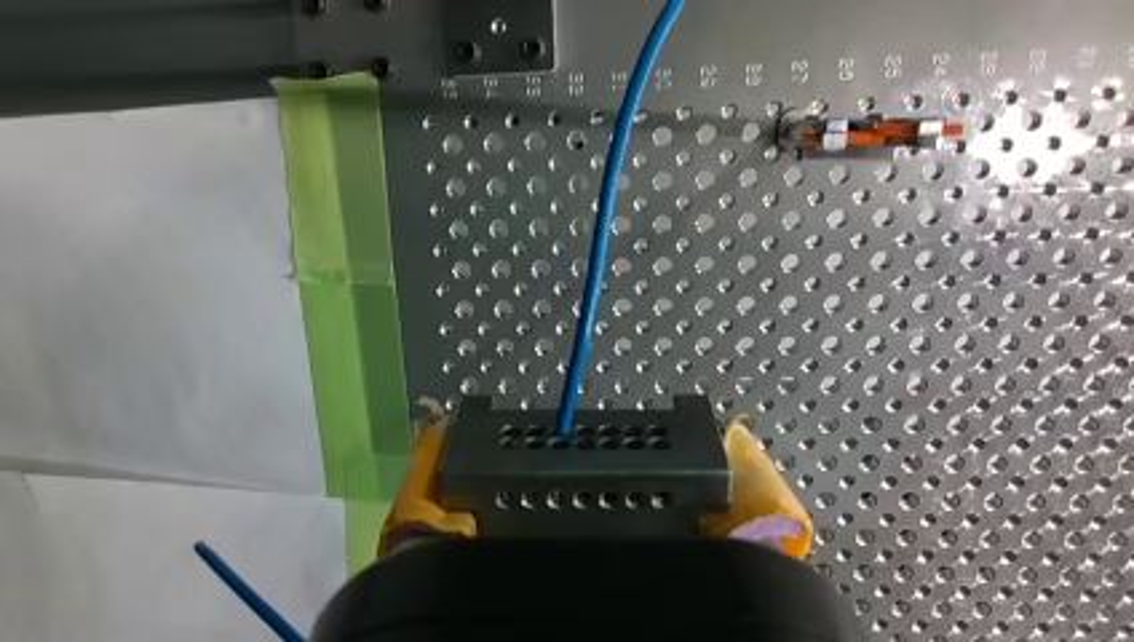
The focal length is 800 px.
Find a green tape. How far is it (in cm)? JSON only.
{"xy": [327, 108], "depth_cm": 38.7}
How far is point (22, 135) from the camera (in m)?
0.41
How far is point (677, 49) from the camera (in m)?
0.36
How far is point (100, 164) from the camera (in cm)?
41.0
